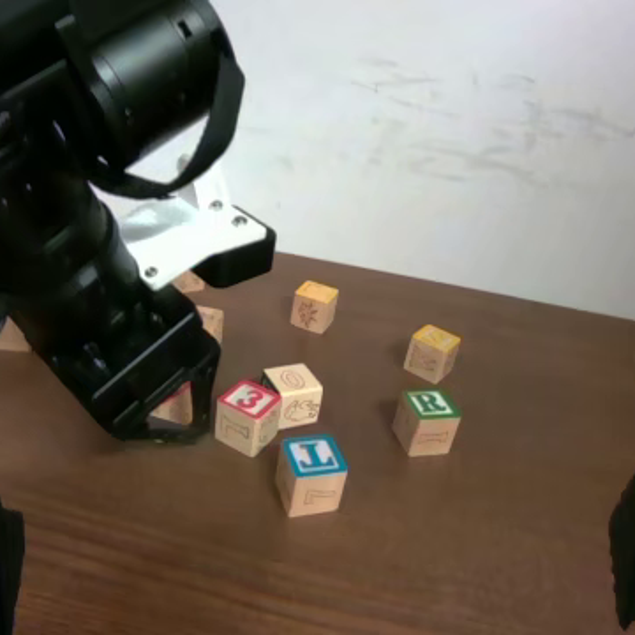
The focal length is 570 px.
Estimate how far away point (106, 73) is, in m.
0.201
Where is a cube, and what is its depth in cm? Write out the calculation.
Pixel: (313, 470)
Edges: (307, 436), (315, 511)
Span in the image = √((315 − 307)² + (511 − 436)²) = 75 px
Actual span ≈ 4.1 cm
Depth = focal length × actual span / span in the image = 570 × 4.1 / 75 = 31.2 cm
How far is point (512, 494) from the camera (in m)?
0.356
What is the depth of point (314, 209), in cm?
60.7
